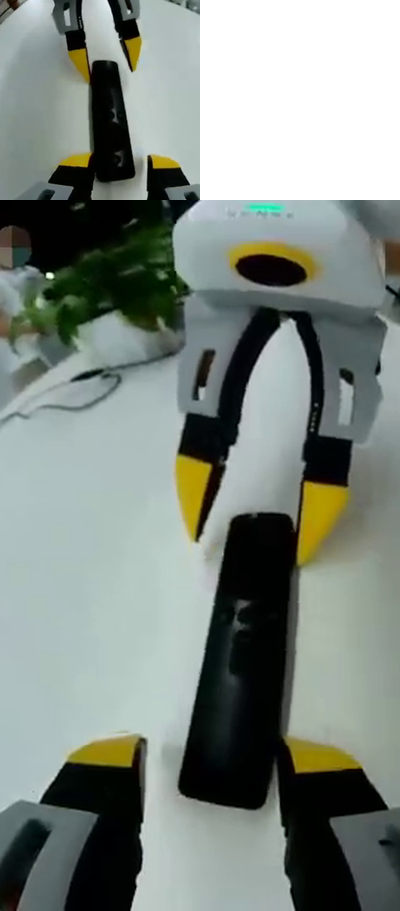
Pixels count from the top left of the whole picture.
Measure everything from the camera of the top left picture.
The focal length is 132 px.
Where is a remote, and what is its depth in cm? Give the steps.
Location: (110, 117)
Edges: (92, 122), (126, 118)
Size in pixels = sqrt((126 - 92)^2 + (122 - 118)^2) = 34 px
Actual size: about 3.7 cm
Depth = focal length * actual size / size in pixels = 132 * 3.7 / 34 = 14.4 cm
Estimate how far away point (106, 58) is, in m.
0.211
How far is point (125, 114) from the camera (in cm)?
14.6
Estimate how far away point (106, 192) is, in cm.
10.5
